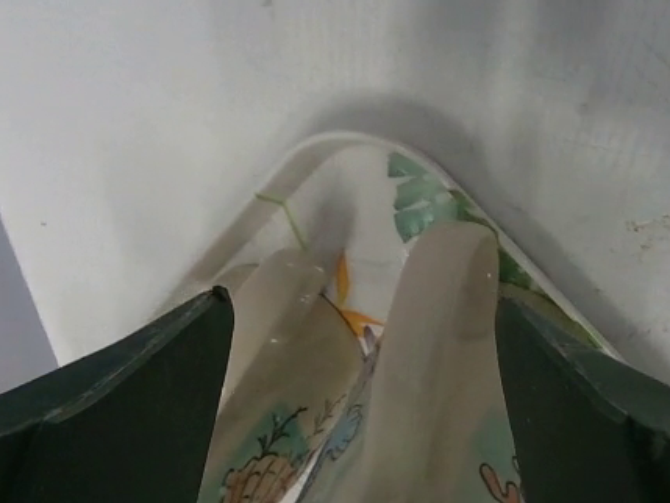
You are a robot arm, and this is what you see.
est. distance the spot at <416, 14> to the spot at <577, 335> (inches): 5
depth at the spot at <275, 211> (inches): 10
the spot at <511, 114> z distance from camera (inches): 8
range offset the spot at <631, 303> behind the spot at <563, 450> (inches): 5
Euclidean the spot at <563, 450>–the spot at <445, 199> (inches): 5
